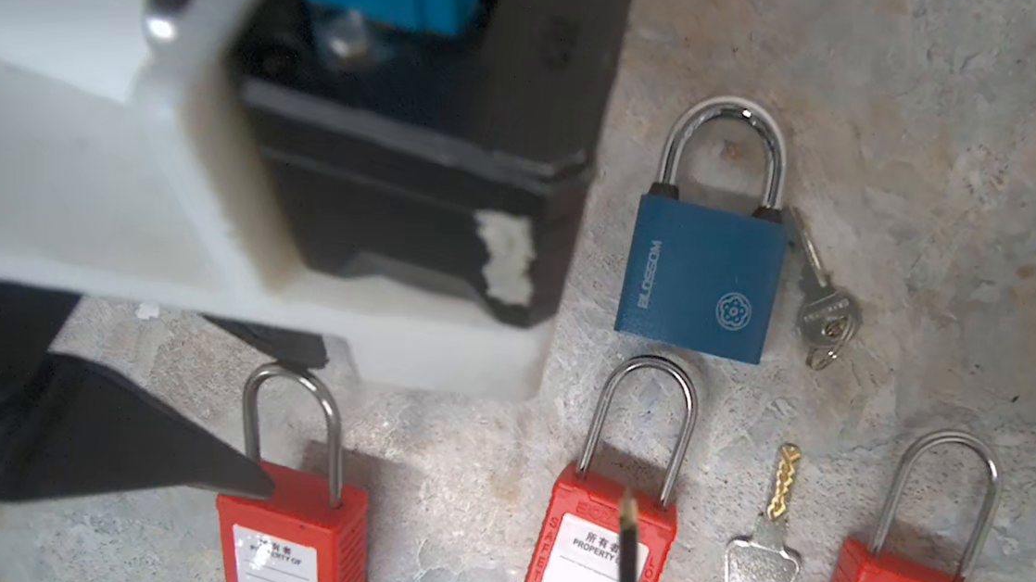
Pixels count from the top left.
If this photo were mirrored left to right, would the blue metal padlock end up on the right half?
No

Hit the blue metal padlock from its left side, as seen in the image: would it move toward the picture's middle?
No

